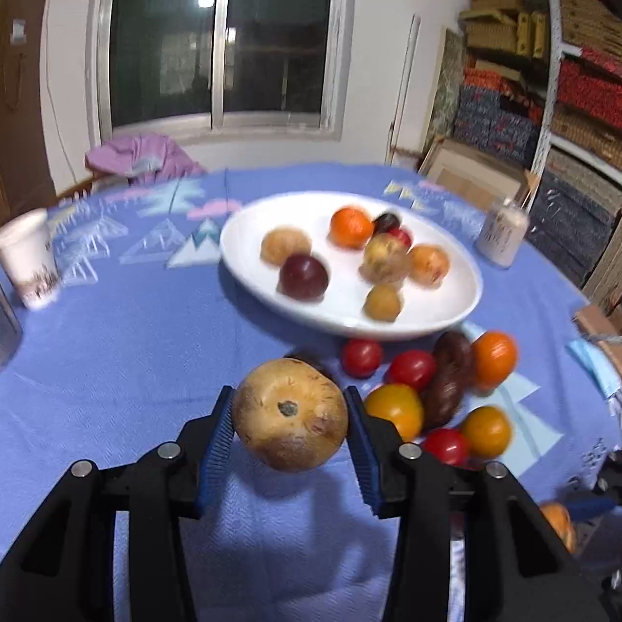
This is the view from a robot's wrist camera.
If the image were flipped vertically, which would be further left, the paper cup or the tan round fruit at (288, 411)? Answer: The paper cup
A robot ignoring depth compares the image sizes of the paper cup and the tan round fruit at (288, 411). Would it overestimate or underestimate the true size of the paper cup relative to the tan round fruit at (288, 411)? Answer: Underestimate
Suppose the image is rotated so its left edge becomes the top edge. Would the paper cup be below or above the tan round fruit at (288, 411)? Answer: Above
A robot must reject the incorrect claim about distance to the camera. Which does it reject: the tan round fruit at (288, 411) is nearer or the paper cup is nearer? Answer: The paper cup is nearer
